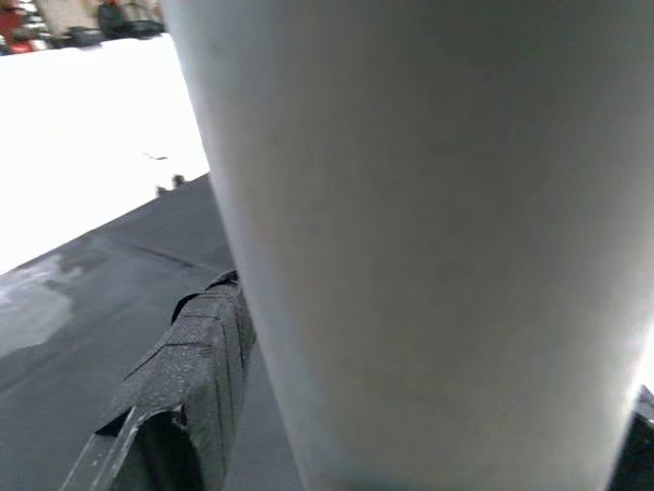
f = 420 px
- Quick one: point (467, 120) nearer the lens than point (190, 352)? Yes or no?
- Yes.
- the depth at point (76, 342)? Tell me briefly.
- Close to 10.9 inches.
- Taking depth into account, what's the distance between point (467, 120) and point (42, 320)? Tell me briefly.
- Best guess: 13.8 inches.
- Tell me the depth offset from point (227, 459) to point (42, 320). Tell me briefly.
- Around 9.0 inches deeper.
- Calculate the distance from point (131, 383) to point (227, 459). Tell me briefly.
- Around 0.9 inches.
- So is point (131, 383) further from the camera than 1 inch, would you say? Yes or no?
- Yes.
